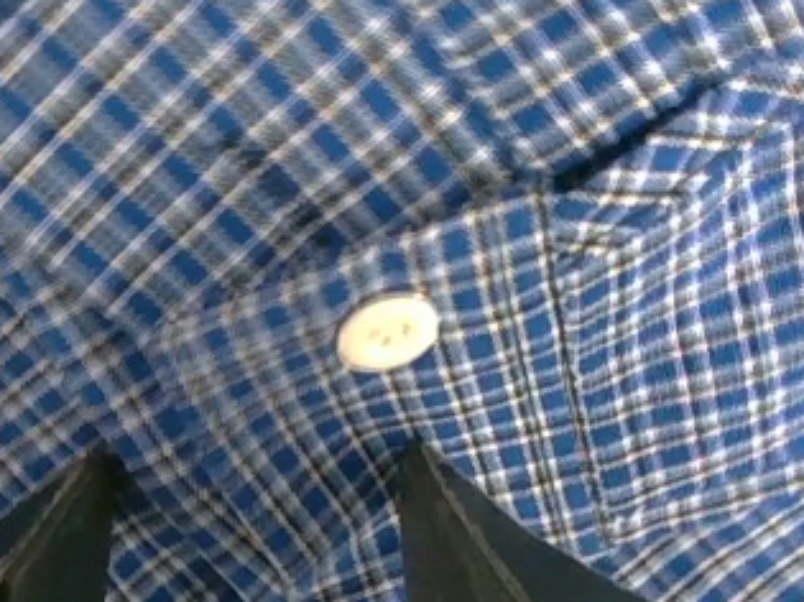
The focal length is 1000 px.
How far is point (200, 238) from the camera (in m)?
0.133
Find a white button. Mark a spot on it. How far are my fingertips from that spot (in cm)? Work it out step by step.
Where the fingertips would meet: pixel (251, 473), depth ≈ 14.9 cm
White button: pixel (384, 332), depth ≈ 13.8 cm
Forward = object depth − fingertip depth = 13.8 − 14.9 = -1.1 cm
Right of the fingertips ≈ 1.8 cm
Down from the fingertips ≈ -2.1 cm
Total distance = √(forward² + right² + down²) = √((-1.1)² + 1.8² + (-2.1)²) = 3.0 cm
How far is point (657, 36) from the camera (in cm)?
12.7
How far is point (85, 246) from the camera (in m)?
0.130
